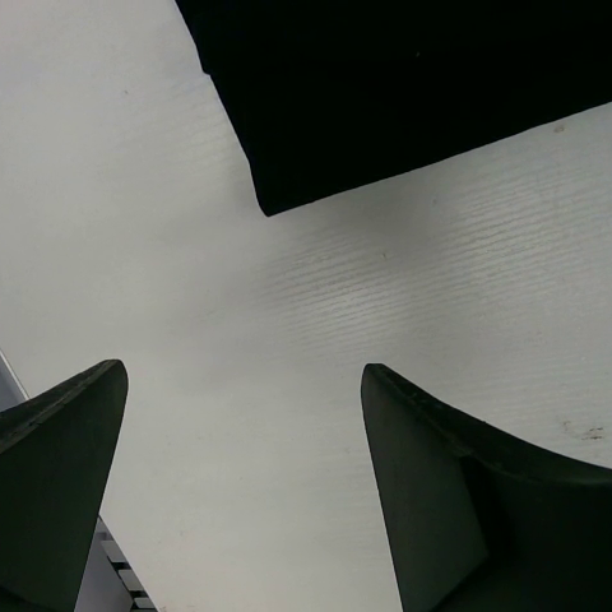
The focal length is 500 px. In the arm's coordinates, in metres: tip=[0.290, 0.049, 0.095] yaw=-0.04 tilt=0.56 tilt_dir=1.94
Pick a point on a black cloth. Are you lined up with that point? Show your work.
Black cloth: pixel (347, 94)
Going straight down, the gripper lands at: (294, 288)
Gap right in the image ~ 0.019 m
Gap up in the image ~ 0.079 m
Image right, in the arm's axes = (cos(yaw), sin(yaw)) = (cos(-0.04), sin(-0.04)) = (0.999, -0.040)
Image up, in the arm's axes = (-sin(yaw), cos(yaw)) = (0.040, 0.999)
Move = gap right * image right + gap up * image up = 0.019 * (0.999, -0.040) + 0.079 * (0.040, 0.999) = (0.022, 0.078) m
New position = tip + move = (0.290, 0.049) + (0.022, 0.078) = (0.312, 0.127) m
Length of the move = sqrt(0.022**2 + 0.078**2) = 0.081 m
Lined up (within 0.02 m)? 0.081 >= 0.02, so no
